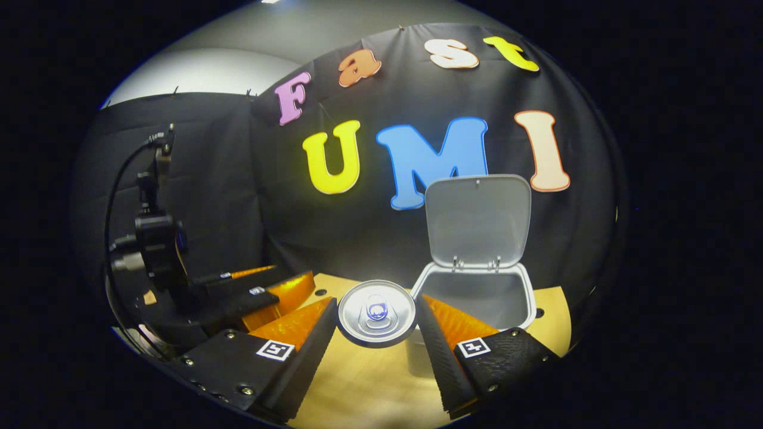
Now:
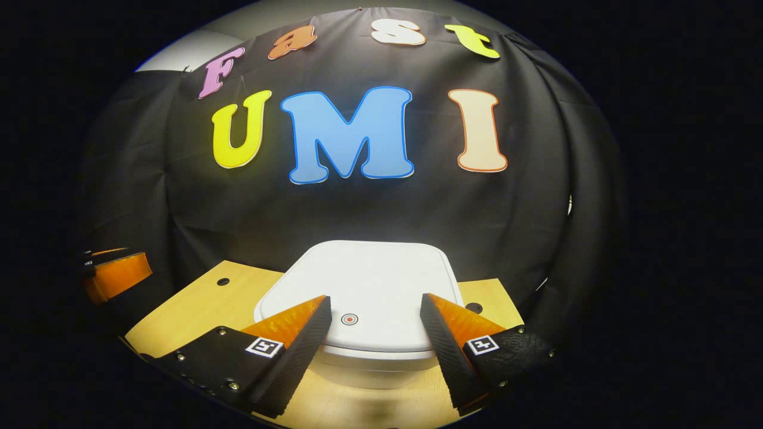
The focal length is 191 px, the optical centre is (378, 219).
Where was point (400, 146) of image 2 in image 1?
[484, 173]
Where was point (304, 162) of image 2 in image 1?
[403, 190]
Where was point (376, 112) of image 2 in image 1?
[461, 142]
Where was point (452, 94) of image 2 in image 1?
[517, 118]
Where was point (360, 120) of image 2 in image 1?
[448, 151]
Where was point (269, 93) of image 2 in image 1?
[357, 123]
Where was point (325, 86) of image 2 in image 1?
[411, 118]
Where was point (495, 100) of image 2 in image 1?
[552, 119]
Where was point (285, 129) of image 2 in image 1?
[382, 160]
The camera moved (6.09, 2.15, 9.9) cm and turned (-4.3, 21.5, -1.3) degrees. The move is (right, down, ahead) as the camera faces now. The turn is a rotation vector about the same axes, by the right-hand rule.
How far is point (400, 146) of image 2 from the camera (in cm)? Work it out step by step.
In image 1: (484, 173)
Lens distortion: too large to triangulate
Estimated depth: about 45.0 cm
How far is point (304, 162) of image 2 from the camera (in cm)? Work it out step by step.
In image 1: (403, 190)
Lens distortion: too large to triangulate
Estimated depth: about 47.1 cm
